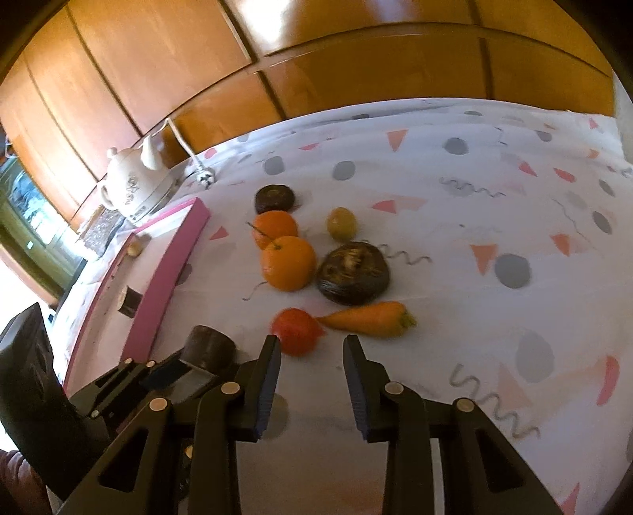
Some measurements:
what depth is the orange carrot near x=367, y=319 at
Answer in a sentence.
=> From where the picture was taken, the orange carrot near x=367, y=319 is about 5.2 in away.
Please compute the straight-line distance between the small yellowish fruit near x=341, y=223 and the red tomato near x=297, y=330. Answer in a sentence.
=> Going straight from the small yellowish fruit near x=341, y=223 to the red tomato near x=297, y=330 covers 3.6 in.
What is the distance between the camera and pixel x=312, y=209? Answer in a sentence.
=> Relative to the camera, pixel x=312, y=209 sits at a depth of 9.2 in.
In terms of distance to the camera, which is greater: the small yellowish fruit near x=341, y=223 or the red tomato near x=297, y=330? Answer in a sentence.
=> Between the small yellowish fruit near x=341, y=223 and the red tomato near x=297, y=330, the greater distance from the camera belongs to the small yellowish fruit.
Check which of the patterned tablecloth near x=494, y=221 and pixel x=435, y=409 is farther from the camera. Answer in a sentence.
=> Comparing pixel x=435, y=409 and the patterned tablecloth near x=494, y=221, the more distant object is the patterned tablecloth near x=494, y=221.
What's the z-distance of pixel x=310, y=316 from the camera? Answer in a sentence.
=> Along the camera's viewing axis, pixel x=310, y=316 is 5.9 in out.
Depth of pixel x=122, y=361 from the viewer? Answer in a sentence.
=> The picture puts pixel x=122, y=361 at a depth of 6.1 in.
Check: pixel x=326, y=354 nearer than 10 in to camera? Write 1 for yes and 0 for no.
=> 1
